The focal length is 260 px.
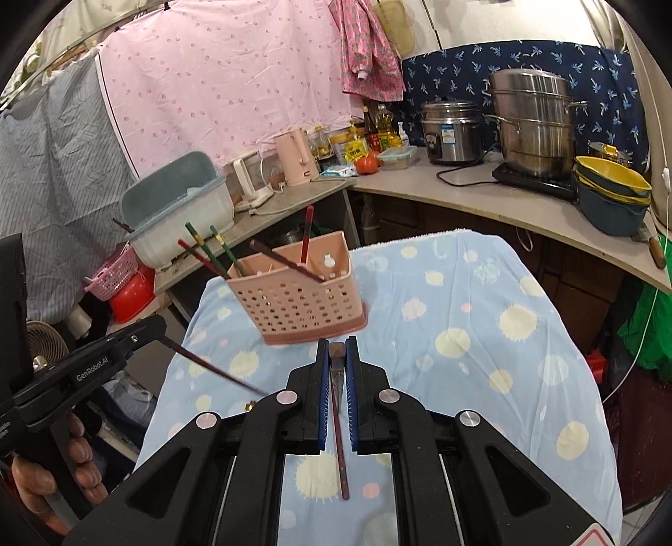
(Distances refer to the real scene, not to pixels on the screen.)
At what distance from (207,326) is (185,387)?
0.546 feet

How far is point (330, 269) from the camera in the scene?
0.416 metres

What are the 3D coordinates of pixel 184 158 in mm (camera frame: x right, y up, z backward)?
(-564, 457, -755)

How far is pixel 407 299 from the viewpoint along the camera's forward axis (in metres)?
0.432

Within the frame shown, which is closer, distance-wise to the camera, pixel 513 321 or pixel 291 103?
pixel 513 321

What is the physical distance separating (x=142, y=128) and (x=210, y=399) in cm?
103.6

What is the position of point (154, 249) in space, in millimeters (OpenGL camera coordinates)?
(-602, 108, -698)

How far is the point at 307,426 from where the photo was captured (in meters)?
0.067

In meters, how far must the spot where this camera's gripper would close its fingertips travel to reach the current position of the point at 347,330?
0.290

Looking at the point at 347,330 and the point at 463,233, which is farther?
the point at 463,233

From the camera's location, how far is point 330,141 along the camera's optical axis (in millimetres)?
1139

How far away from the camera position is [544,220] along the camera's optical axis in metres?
0.459

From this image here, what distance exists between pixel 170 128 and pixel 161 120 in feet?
0.187

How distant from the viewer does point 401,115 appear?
122.5 centimetres

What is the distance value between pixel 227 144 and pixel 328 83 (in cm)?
64.3

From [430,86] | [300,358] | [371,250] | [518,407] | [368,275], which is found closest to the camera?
[518,407]

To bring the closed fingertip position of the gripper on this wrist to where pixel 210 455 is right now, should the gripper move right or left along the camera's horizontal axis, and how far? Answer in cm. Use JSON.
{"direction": "left", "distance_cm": 3.3}

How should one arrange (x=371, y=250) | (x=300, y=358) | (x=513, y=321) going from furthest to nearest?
(x=371, y=250), (x=300, y=358), (x=513, y=321)

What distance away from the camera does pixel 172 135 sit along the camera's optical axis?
77.0cm

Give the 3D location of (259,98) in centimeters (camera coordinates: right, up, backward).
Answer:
(-35.1, 82.5, -92.0)

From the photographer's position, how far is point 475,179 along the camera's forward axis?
0.735 metres

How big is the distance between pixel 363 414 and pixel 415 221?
3.178ft

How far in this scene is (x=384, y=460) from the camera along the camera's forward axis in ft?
0.791

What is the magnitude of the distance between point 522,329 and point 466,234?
0.255m

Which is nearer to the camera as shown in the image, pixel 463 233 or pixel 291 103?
pixel 463 233

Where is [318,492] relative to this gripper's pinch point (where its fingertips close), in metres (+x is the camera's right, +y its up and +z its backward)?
(-0.023, -0.201, -0.094)

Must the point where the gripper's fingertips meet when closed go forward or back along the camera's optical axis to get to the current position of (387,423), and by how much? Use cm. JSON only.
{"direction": "back", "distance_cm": 6.1}
